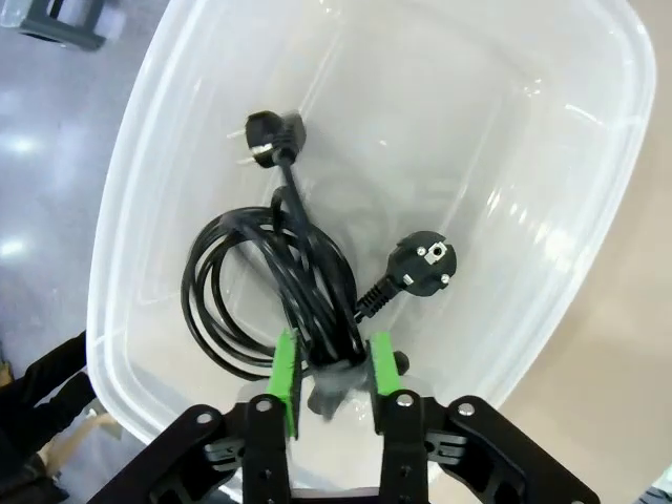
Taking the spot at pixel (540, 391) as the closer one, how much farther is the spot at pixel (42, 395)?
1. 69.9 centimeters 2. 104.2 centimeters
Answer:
1.
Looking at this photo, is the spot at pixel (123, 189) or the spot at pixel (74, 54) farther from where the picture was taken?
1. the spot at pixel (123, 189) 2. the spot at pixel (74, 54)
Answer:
2.
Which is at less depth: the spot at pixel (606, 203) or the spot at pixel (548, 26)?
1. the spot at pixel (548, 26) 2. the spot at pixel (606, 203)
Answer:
2.
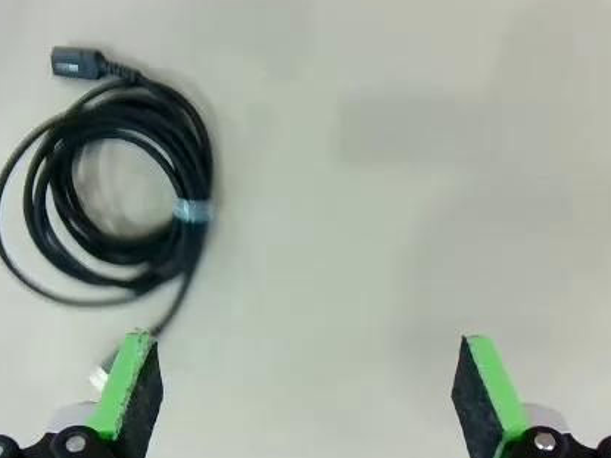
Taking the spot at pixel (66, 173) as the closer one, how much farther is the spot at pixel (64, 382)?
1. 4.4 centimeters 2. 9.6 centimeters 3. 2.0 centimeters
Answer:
1.
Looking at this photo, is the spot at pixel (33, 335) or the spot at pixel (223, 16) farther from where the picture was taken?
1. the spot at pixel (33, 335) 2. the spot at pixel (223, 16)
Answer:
1.
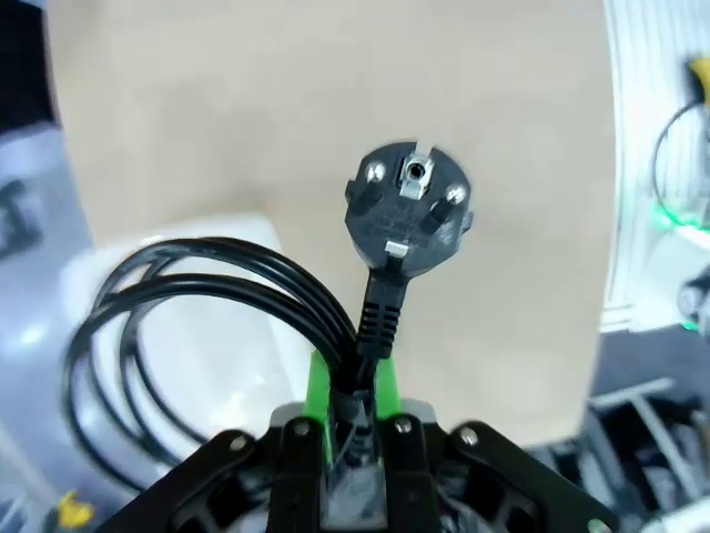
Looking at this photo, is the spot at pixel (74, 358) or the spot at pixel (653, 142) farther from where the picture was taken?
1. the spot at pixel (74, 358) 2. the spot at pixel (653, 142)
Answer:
2.
